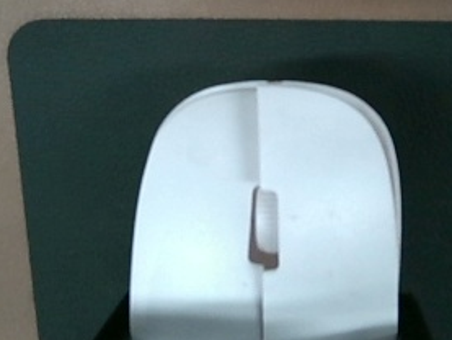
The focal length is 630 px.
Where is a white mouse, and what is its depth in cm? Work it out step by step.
Location: (265, 265)
Edge pixels: (131, 286), (397, 286)
Span in pixels = 397 - 131 = 266 px
Actual span ≈ 5.6 cm
Depth = focal length · actual span / span in pixels = 630 · 5.6 / 266 = 13.3 cm
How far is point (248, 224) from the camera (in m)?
0.13
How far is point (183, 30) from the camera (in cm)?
17.7
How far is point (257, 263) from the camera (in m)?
0.13
